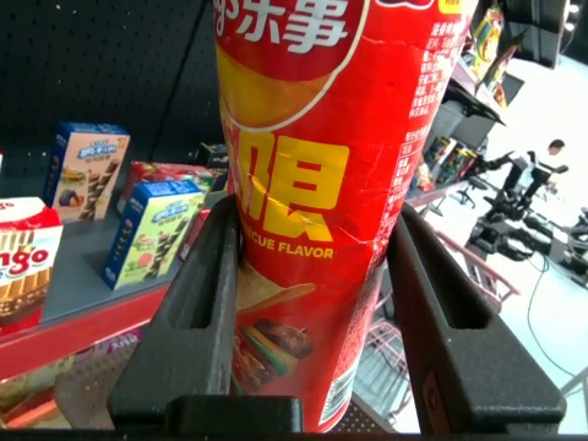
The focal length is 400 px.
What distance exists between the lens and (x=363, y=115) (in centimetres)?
8.2

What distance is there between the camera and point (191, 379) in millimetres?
70

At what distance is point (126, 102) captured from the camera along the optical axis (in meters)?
0.655

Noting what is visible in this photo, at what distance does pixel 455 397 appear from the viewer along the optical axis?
2.86 inches

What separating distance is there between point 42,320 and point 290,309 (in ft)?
1.339

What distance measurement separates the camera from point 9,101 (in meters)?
0.514

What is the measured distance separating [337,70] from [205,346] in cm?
5.9

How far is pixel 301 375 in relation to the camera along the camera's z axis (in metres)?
0.124

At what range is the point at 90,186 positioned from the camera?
0.540 metres

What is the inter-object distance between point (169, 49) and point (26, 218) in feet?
1.441

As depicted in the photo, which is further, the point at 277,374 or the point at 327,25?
the point at 277,374

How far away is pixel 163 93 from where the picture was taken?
2.313ft

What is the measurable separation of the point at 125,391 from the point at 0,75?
23.04 inches

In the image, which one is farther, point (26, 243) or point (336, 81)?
point (26, 243)

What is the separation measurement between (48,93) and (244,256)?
582mm

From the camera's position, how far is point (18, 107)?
20.88 inches

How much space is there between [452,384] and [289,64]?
0.068 metres

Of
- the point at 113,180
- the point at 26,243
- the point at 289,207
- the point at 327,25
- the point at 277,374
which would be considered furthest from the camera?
the point at 113,180

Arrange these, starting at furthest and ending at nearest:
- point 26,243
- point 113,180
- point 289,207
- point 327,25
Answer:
point 113,180 → point 26,243 → point 289,207 → point 327,25

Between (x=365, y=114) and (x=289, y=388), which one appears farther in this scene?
(x=289, y=388)

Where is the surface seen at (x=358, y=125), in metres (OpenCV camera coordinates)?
(0.013, -0.020, 0.083)

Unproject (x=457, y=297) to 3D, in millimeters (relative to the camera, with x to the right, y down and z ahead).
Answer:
(38, 18, 93)

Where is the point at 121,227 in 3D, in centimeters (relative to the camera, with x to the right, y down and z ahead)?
(-20.3, 0.8, 46.0)
